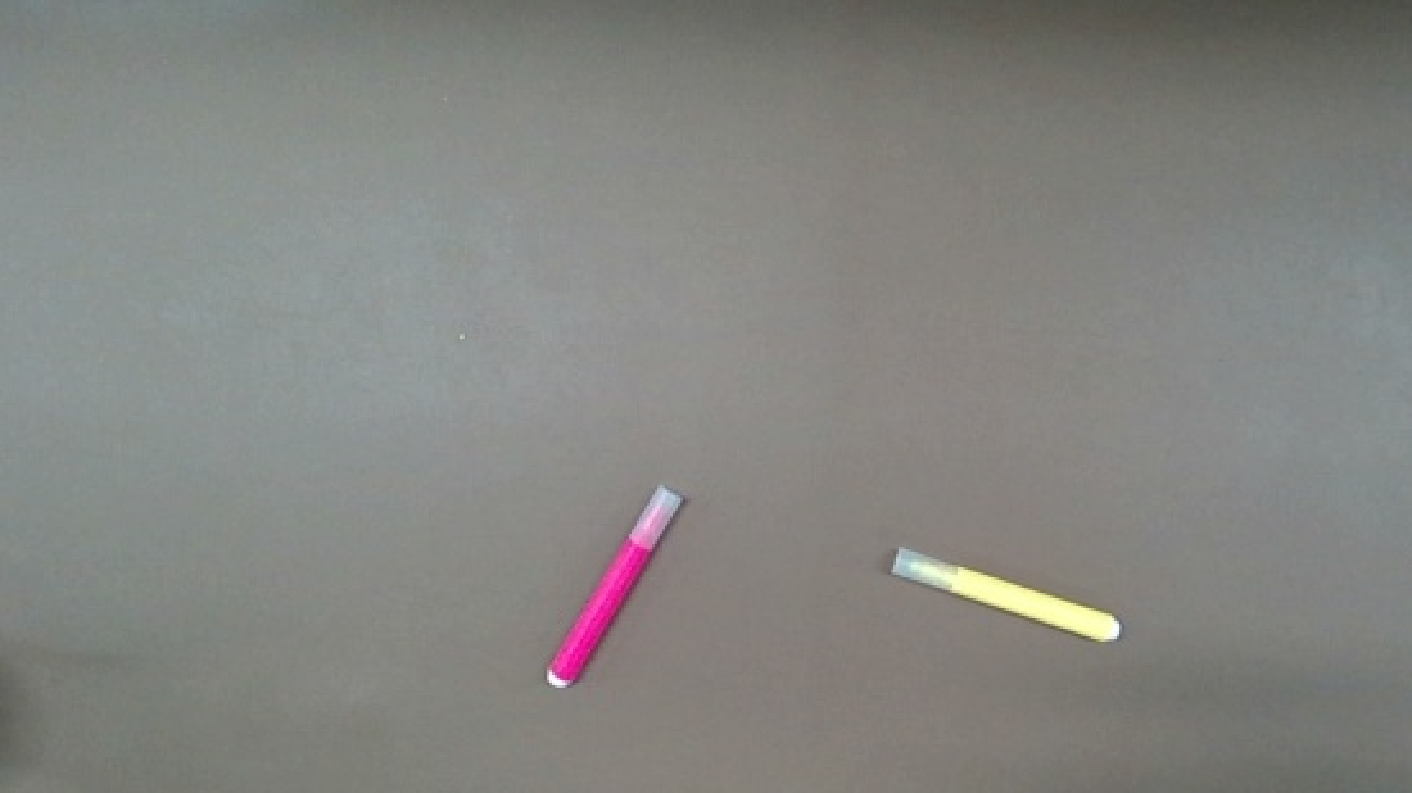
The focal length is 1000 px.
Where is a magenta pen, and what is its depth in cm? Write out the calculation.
Location: (632, 558)
Edge pixels: (554, 686), (672, 490)
Apparent size = sqrt((672 - 554)^2 + (686 - 490)^2) = 229 px
Physical size: about 13.4 cm
Depth = focal length * physical size / apparent size = 1000 * 13.4 / 229 = 58.5 cm
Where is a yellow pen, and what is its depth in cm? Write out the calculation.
Location: (917, 568)
Edge pixels: (897, 561), (1119, 632)
Apparent size = sqrt((1119 - 897)^2 + (632 - 561)^2) = 233 px
Physical size: about 13.3 cm
Depth = focal length * physical size / apparent size = 1000 * 13.3 / 233 = 57.1 cm
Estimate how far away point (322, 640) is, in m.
0.597
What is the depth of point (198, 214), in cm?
58.5
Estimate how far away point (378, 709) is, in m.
0.597
